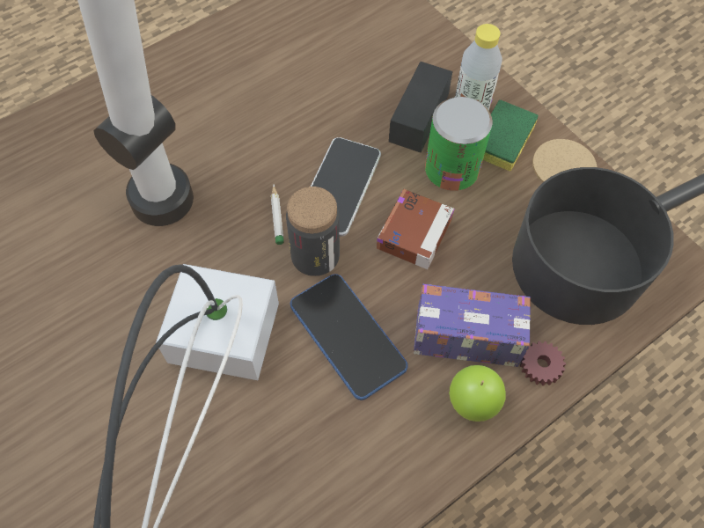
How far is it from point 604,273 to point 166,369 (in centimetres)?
55.1

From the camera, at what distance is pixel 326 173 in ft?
3.309

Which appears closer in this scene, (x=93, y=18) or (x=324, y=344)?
(x=93, y=18)

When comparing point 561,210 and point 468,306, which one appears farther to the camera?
point 561,210

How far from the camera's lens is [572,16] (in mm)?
2110

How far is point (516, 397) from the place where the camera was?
87.0cm

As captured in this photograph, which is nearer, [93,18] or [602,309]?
[93,18]

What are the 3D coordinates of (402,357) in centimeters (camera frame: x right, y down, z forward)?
(6.0, 11.0, 88.3)

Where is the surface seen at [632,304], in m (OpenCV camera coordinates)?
(0.335, 0.048, 0.897)

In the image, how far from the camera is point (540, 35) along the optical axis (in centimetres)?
207.4

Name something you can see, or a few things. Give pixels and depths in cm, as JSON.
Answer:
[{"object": "bottle", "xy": [480, 66], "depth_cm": 96.6}, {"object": "box", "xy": [473, 325], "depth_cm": 84.1}]

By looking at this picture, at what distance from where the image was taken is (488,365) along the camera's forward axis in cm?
88.8

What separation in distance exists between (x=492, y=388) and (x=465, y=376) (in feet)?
0.103

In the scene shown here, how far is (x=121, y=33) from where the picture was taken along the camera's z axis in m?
0.684

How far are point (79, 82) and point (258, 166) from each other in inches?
12.11

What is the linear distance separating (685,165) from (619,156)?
6.47 inches

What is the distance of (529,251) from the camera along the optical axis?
872 millimetres

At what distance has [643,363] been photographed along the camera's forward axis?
1.615 meters
